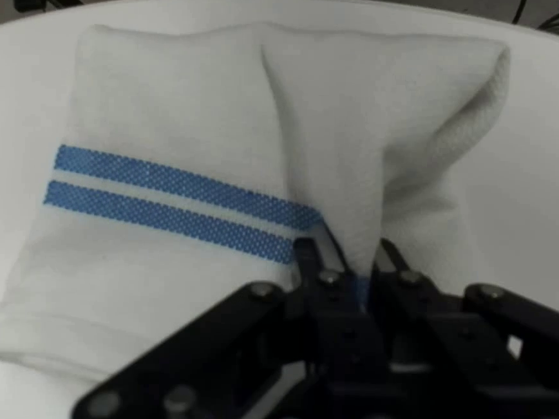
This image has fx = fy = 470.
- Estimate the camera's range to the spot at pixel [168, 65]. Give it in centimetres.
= 17.7
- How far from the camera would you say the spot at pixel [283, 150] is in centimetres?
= 17.2
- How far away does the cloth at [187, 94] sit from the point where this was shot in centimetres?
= 17.6
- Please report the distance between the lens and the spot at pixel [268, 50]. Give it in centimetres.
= 17.1
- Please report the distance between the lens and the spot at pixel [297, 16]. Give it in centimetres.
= 19.2
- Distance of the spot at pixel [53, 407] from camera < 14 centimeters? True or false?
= False
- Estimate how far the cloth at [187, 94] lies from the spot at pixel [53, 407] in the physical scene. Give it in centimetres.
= 15.2
